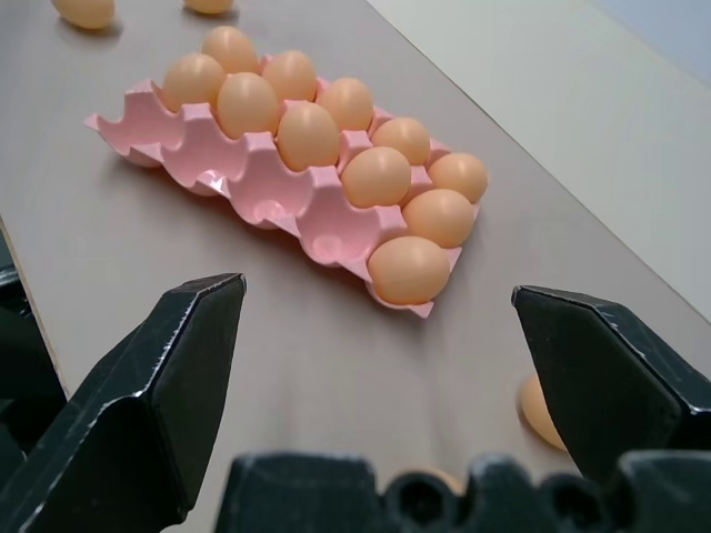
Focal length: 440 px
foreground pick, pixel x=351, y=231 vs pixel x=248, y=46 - pixel x=351, y=231
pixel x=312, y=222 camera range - 0.25 metres
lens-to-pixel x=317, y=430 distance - 0.20 metres
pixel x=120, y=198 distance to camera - 0.26 metres
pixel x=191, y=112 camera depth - 0.27 metres
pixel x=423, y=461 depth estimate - 0.21 metres
